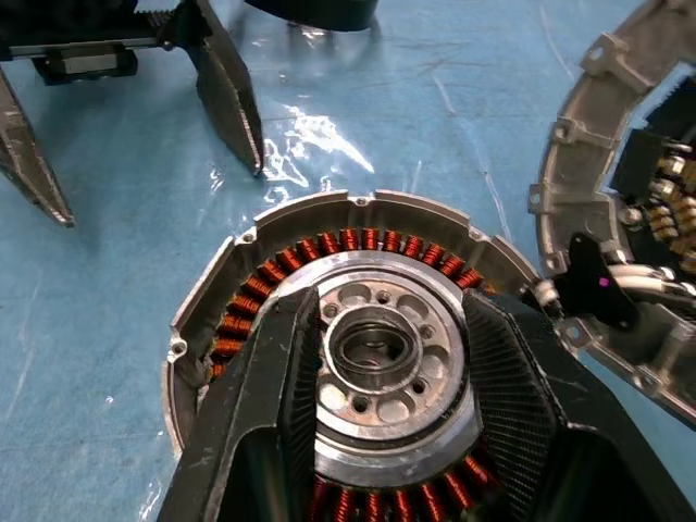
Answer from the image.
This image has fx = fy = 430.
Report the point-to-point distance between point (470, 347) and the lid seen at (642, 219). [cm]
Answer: roughly 4.6 centimetres
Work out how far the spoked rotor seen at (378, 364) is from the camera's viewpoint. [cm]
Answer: The camera is 10.7 centimetres from the spoked rotor seen at (378, 364).
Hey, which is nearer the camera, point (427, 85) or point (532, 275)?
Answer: Pretty sure it's point (532, 275).
